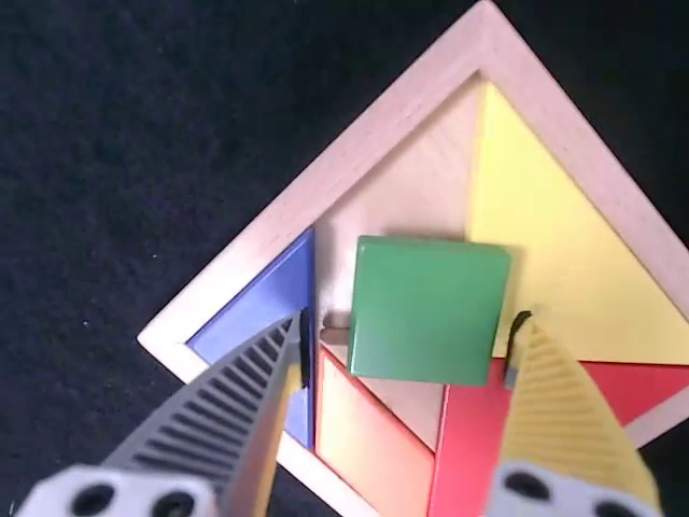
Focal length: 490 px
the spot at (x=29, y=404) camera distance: 15.2 centimeters
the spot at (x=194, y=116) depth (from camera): 11.8 centimeters
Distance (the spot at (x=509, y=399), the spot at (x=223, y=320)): 7.8 centimeters
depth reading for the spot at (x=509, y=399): 12.9 centimeters
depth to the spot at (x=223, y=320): 12.9 centimeters
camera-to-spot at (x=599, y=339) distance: 12.7 centimeters
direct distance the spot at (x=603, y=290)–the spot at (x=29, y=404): 16.8 centimeters
